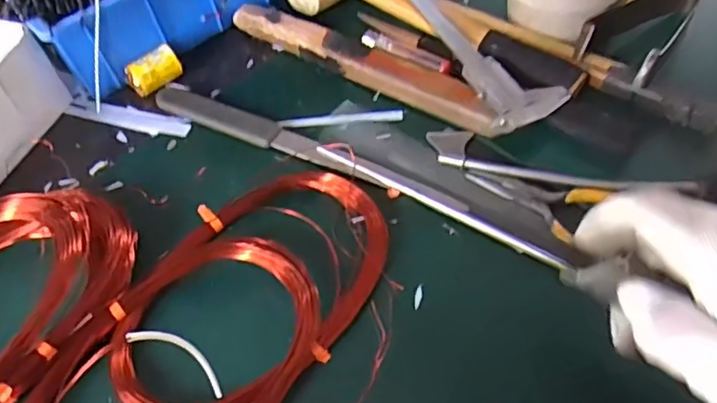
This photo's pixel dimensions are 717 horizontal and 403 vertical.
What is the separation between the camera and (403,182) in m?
0.437

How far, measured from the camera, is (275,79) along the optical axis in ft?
1.746

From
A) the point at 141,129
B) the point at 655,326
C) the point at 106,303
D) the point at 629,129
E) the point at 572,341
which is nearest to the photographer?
the point at 655,326

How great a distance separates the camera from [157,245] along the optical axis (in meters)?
0.422

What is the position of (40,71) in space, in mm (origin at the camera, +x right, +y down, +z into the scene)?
(-273, -111, 496)

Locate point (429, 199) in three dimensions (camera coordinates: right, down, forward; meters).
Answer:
(0.052, -0.002, 0.426)

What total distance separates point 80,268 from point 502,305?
0.926 feet

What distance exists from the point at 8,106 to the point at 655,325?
1.596 ft

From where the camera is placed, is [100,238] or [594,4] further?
[594,4]

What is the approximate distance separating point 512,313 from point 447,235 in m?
0.072

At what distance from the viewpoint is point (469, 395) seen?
366 mm

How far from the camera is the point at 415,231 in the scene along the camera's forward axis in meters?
0.412

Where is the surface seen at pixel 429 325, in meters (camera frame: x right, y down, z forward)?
(0.046, 0.080, 0.377)

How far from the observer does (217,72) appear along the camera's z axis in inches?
21.43

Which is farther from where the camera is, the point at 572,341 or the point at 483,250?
the point at 483,250

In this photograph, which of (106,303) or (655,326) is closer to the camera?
(655,326)

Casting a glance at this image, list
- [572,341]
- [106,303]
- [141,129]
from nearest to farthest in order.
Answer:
[572,341] < [106,303] < [141,129]

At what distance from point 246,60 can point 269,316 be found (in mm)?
260

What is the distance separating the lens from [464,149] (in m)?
0.448

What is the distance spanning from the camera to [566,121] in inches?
17.30

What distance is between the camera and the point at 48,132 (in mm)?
514

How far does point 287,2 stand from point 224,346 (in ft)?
1.124

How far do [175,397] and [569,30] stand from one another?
414 millimetres
